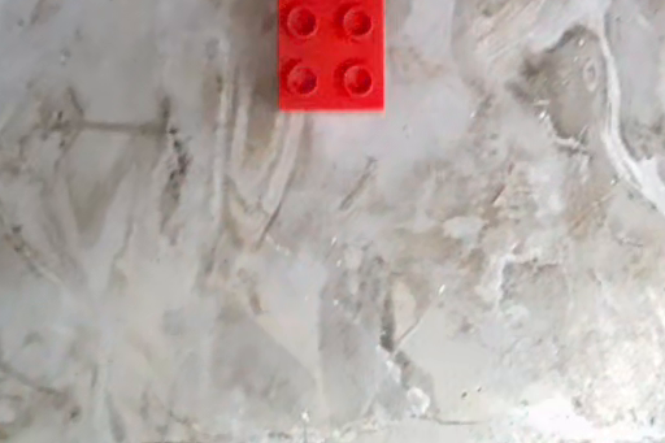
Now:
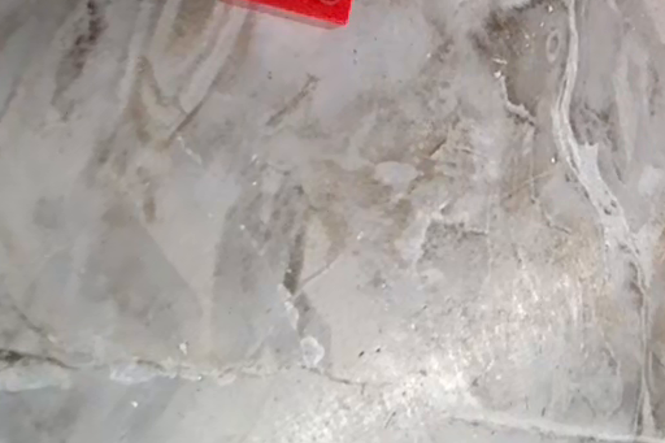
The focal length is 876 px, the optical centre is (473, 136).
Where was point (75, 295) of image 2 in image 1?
[208, 387]
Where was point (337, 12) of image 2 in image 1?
[372, 101]
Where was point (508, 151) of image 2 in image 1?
[566, 183]
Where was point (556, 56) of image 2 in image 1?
[596, 84]
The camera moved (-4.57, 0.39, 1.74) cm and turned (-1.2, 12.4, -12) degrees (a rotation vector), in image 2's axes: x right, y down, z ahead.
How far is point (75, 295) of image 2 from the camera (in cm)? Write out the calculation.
Match in image 1: (208, 387)
Lens distortion: small, but non-square pixels can throw off triangulation
Estimated depth ≈ 22.8 cm
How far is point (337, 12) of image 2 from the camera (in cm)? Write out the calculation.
Match in image 1: (372, 101)
Lens distortion: small, but non-square pixels can throw off triangulation
Estimated depth ≈ 23.2 cm
